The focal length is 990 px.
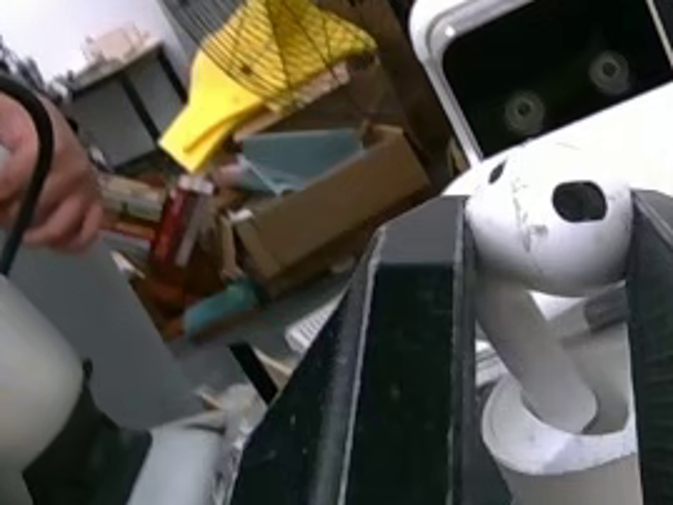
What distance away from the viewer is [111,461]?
0.327 metres

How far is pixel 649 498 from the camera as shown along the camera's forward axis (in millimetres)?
79

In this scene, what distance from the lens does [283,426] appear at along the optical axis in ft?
0.227

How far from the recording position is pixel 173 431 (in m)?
0.353

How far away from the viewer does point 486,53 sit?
180 millimetres

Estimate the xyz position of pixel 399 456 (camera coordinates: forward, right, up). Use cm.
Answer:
(6.3, 0.4, -1.3)

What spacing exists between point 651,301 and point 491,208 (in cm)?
1.9

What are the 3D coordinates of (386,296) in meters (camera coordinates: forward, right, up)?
(0.075, 0.004, -0.003)

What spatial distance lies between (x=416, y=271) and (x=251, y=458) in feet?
0.063

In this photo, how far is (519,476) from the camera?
118mm

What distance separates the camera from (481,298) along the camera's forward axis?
107mm

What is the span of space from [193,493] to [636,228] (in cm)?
26.6

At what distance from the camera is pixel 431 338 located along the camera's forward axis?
7.0cm

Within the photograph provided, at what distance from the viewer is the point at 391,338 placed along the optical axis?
0.233 ft

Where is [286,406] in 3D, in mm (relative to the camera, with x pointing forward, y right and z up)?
(71, -3, -10)
